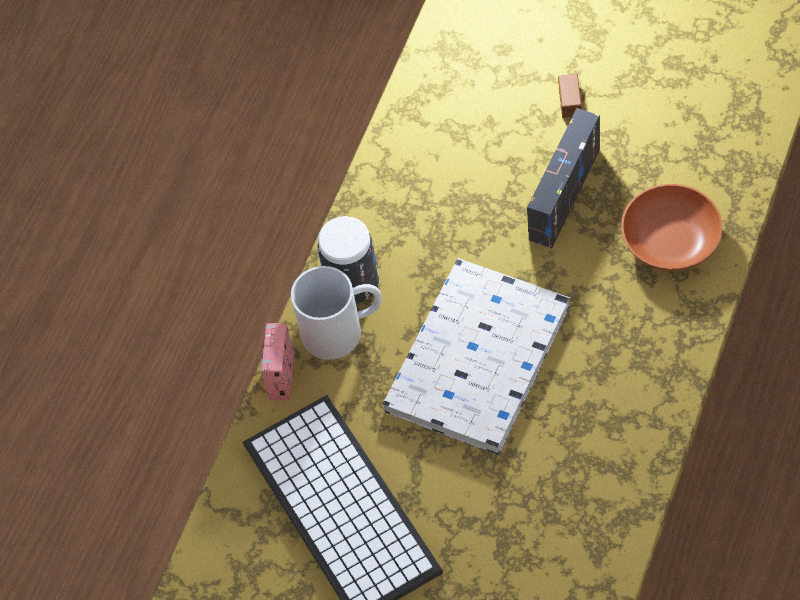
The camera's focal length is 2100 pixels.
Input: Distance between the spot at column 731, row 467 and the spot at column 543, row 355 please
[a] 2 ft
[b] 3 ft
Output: [b] 3 ft
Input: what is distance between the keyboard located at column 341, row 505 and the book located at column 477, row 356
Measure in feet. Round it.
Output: 1 ft
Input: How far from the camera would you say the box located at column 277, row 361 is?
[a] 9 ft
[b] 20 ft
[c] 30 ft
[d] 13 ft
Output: [a] 9 ft
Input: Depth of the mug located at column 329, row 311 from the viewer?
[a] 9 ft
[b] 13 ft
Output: [a] 9 ft
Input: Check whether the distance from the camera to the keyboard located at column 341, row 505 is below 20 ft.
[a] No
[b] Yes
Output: [b] Yes
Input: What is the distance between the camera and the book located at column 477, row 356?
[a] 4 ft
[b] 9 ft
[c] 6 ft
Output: [b] 9 ft
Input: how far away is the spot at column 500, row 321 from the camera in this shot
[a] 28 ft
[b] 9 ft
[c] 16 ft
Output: [b] 9 ft
